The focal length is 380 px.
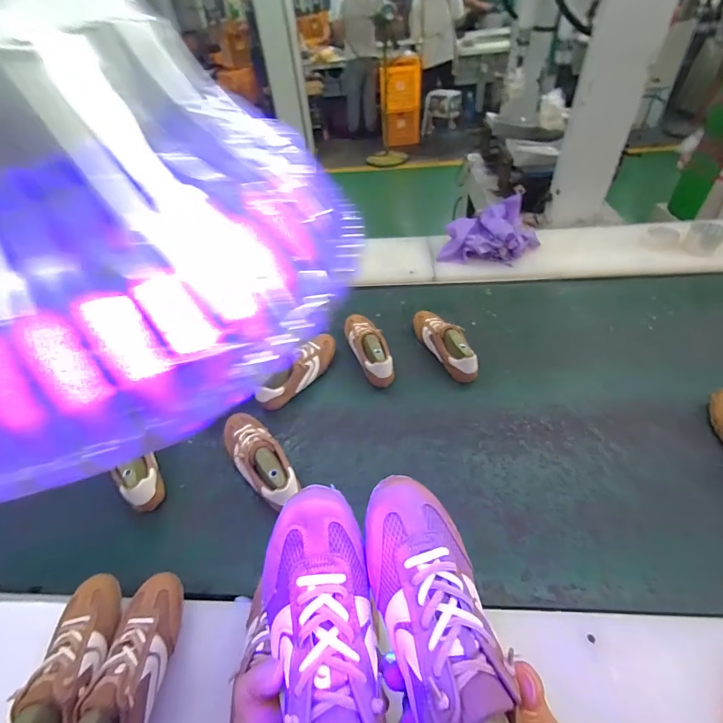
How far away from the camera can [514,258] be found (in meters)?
1.168

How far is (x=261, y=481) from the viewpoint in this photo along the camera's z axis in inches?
27.79

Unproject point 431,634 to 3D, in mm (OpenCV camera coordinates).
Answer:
(49, 191, 266)

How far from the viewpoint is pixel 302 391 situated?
93.1 cm

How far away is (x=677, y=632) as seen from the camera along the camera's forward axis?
0.548 metres

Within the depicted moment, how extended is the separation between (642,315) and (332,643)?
1.128 m

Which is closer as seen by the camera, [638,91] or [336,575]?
[336,575]

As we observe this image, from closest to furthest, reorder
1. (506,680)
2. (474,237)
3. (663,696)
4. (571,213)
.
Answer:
(506,680), (663,696), (474,237), (571,213)

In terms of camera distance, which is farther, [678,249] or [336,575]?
[678,249]

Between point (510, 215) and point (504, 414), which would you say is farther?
point (510, 215)

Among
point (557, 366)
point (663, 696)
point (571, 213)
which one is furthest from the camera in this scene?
point (571, 213)

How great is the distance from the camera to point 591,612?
0.570m

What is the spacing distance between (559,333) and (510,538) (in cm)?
64.9

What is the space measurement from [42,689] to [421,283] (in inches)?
44.43

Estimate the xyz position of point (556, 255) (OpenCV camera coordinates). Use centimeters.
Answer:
(62.8, -34.1, 122.4)

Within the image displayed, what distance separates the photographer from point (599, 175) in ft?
4.036

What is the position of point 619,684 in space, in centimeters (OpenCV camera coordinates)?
(34.7, 43.5, 51.2)

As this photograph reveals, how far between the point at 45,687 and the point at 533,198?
167.8 centimetres

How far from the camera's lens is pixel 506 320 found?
1148mm

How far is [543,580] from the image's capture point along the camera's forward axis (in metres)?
0.602

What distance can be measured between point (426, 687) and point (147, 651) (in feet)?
1.438

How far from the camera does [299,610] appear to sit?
288 millimetres

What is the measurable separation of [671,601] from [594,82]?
126.0 cm
